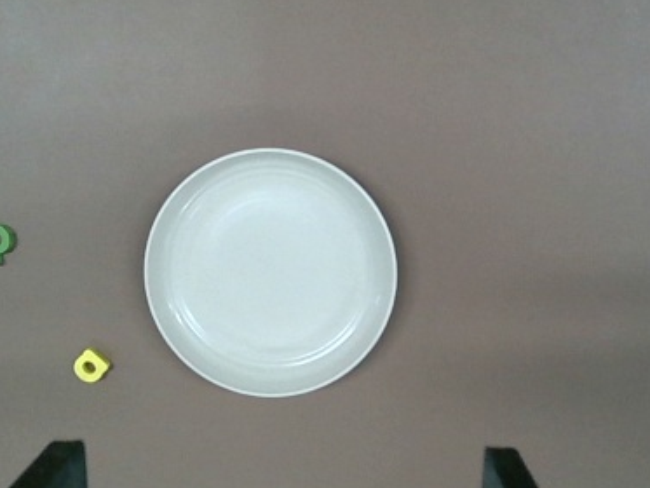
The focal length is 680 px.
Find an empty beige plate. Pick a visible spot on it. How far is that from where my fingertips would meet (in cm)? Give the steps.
Where the fingertips would meet: at (291, 461), depth ≈ 16.4 cm
Empty beige plate: at (270, 274), depth ≈ 54.8 cm
Ahead = object depth − fingertip depth = 54.8 − 16.4 = 38.4 cm
Right of the fingertips ≈ -4.2 cm
Down from the fingertips ≈ -1.2 cm
Total distance = √(ahead² + right² + down²) = √(38.4² + (-4.2)² + (-1.2)²) = 38.6 cm
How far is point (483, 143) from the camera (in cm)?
53.6
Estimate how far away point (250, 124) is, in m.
0.541
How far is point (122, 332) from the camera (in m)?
0.564
